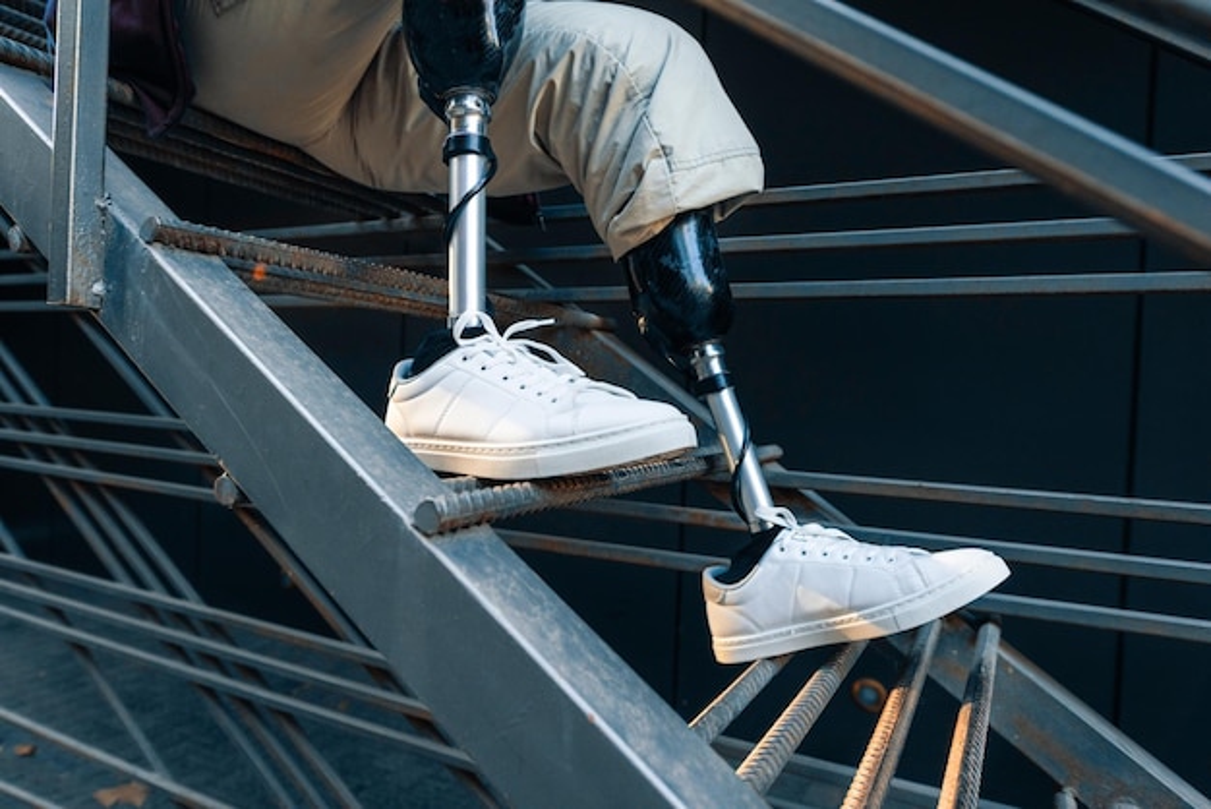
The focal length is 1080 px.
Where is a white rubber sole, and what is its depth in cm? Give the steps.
Pixel: (867, 620)
Edge pixels: (716, 659), (1006, 577)
Apparent span = √((1006 − 716)² + (659 − 577)²) = 301 px
Physical span ≈ 29.1 cm
Depth = focal length × physical span ÷ apparent span = 1080 × 29.1 ÷ 301 = 104.4 cm
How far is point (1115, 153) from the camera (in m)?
0.58
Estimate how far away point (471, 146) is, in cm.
102.5
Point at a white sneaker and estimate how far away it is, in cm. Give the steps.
Pixel: (523, 413)
Edge pixels: (391, 393), (697, 440)
Apparent span = √((697 − 391)² + (440 − 393)²) = 310 px
Physical span ≈ 26.9 cm
Depth = focal length × physical span ÷ apparent span = 1080 × 26.9 ÷ 310 = 93.7 cm
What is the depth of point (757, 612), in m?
1.05
